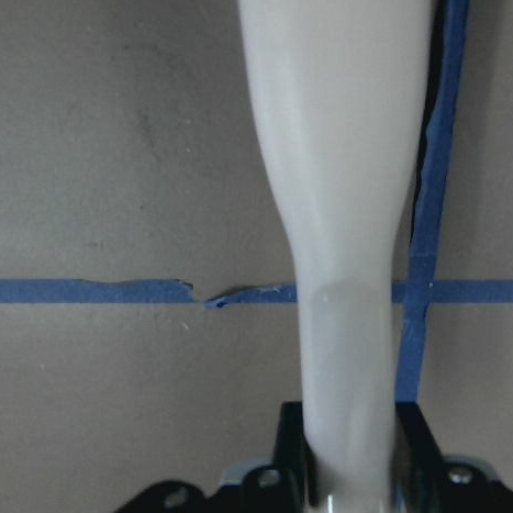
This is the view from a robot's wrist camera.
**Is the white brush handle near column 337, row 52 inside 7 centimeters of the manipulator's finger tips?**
No.

